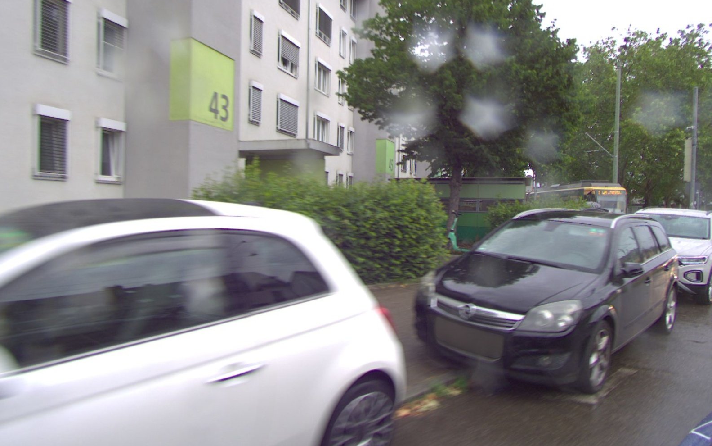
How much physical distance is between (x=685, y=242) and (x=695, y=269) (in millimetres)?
625

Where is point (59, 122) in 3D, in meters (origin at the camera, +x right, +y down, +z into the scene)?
(-7.02, -2.28, 10.36)

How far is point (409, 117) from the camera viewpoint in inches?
488

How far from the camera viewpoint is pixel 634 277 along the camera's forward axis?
441cm

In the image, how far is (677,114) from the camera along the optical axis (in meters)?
34.7

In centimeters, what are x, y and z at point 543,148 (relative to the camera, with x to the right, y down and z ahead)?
(782, -300, 1877)

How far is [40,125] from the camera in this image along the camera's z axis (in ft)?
32.9

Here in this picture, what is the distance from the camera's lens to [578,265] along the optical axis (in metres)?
4.26

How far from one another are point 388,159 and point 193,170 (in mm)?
17299

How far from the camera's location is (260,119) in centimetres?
1781

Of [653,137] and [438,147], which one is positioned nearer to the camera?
[438,147]

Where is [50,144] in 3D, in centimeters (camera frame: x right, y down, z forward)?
(-732, -181, 1050)

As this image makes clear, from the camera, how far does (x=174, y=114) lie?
11280 millimetres

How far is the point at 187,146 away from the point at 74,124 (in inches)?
103

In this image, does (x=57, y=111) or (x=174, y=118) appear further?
(x=174, y=118)

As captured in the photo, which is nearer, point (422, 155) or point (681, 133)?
point (422, 155)

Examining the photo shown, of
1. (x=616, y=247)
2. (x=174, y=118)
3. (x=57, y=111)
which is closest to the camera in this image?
(x=616, y=247)

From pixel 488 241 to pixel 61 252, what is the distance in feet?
14.9

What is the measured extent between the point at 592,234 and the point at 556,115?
319 inches

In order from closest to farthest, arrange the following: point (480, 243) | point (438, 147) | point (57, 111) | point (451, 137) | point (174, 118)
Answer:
1. point (480, 243)
2. point (57, 111)
3. point (174, 118)
4. point (451, 137)
5. point (438, 147)

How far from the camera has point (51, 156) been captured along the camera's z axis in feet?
33.4

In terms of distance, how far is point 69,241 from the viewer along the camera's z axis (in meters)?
1.62

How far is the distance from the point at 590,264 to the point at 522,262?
62cm
